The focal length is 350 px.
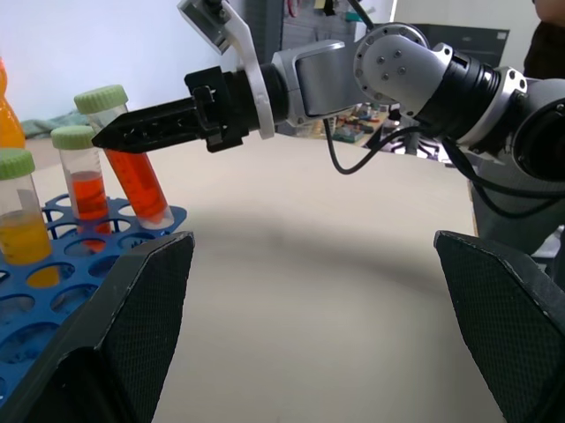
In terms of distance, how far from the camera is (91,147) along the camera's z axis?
0.265 meters

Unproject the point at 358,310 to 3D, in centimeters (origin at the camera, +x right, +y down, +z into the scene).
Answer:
(6.5, 8.3, 29.3)

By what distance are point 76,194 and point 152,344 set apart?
24.6 centimetres

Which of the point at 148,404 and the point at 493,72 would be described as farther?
the point at 493,72

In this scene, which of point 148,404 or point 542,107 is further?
point 542,107

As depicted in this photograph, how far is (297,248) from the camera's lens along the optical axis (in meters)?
0.371

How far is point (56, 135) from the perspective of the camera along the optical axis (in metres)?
0.254

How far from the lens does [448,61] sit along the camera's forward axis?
0.796 ft

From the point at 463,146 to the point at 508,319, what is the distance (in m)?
0.237

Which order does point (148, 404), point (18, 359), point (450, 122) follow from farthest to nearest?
1. point (450, 122)
2. point (18, 359)
3. point (148, 404)

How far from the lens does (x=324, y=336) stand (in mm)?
268

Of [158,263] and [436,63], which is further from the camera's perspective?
[436,63]

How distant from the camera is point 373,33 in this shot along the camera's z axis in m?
0.245

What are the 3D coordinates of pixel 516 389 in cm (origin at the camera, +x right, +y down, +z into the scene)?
(4.5, 3.4, 6.6)

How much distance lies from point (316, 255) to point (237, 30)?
220 millimetres

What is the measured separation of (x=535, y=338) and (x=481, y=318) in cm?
1.7

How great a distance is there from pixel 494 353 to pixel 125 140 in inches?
9.94

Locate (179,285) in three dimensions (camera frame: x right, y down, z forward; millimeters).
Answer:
(-26, 19, 90)

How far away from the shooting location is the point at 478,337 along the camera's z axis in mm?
79

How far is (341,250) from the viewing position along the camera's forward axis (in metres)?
0.369

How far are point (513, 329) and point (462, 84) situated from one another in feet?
0.739

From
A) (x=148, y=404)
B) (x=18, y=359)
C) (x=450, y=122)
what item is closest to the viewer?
(x=148, y=404)

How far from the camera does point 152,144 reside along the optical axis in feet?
0.847
